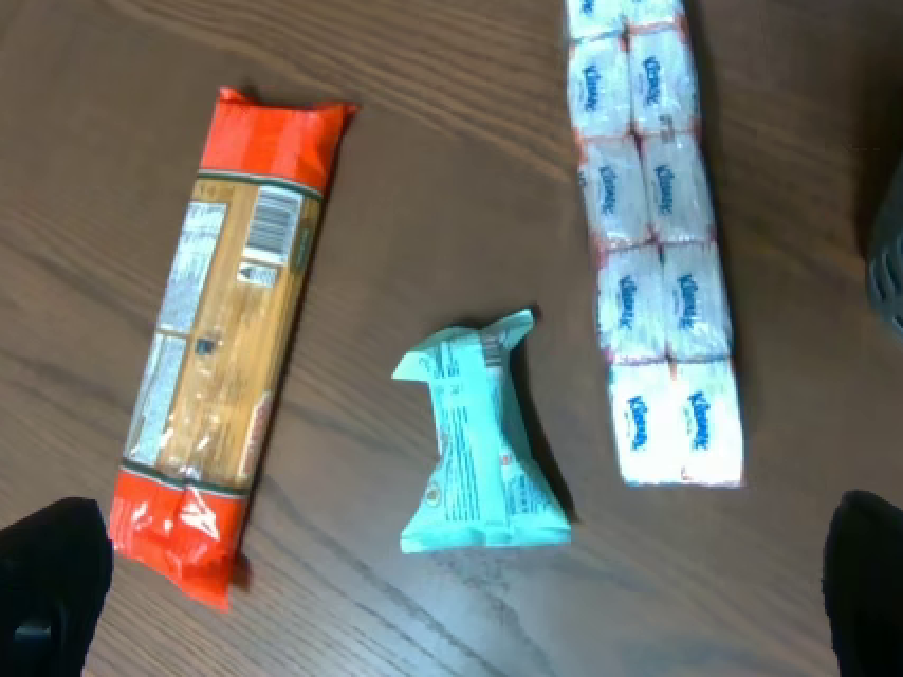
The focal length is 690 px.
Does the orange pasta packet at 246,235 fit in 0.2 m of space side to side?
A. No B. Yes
B
